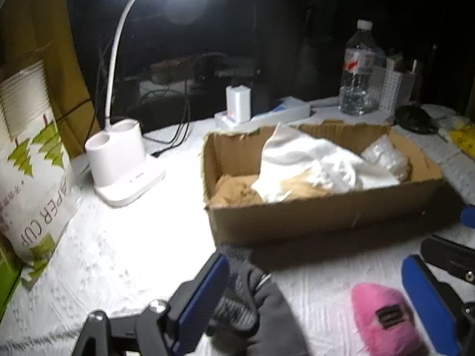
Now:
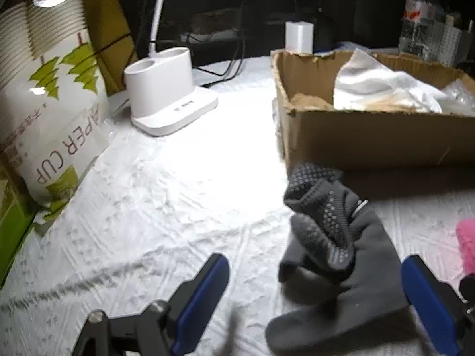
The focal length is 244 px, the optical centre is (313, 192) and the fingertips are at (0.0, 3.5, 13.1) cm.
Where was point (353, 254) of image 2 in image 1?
[257, 318]
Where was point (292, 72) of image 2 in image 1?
[222, 150]
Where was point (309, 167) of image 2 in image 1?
[225, 249]
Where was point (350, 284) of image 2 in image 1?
[255, 340]
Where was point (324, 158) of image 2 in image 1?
[242, 236]
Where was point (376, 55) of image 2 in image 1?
[299, 124]
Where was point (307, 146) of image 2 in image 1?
[226, 229]
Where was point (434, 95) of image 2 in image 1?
[352, 161]
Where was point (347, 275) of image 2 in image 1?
[253, 333]
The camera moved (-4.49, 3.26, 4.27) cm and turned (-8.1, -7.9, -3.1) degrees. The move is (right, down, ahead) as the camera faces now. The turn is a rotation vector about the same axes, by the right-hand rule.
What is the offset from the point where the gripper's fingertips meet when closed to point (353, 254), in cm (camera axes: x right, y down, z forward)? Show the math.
Match in image 1: (257, 318)
Lens distortion: too large to triangulate
Depth by eye ≈ 12.9 cm
Right of the camera = (x - centre x) × depth / focal length = (353 - 313) × 12.9 / 244 = 2.1 cm
Down from the camera = (y - centre y) × depth / focal length = (254 - 192) × 12.9 / 244 = 3.3 cm
Offset = (right, down, depth) - fingertips = (2.1, 3.3, 12.9) - (0.0, 3.5, 13.1) = (2.1, -0.2, -0.2) cm
Between the fingers? maybe
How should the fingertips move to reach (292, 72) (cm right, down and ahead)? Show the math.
Match in image 1: (222, 150)
Lens distortion: too large to triangulate
Depth by eye ≈ 23.8 cm
Right of the camera ≈ -2.3 cm
Down from the camera ≈ -12.8 cm
Offset = (right, down, depth) - fingertips = (-2.3, -12.8, 23.8) - (0.0, 3.5, 13.1) = (-2.3, -16.3, 10.7) cm
Between the fingers? no
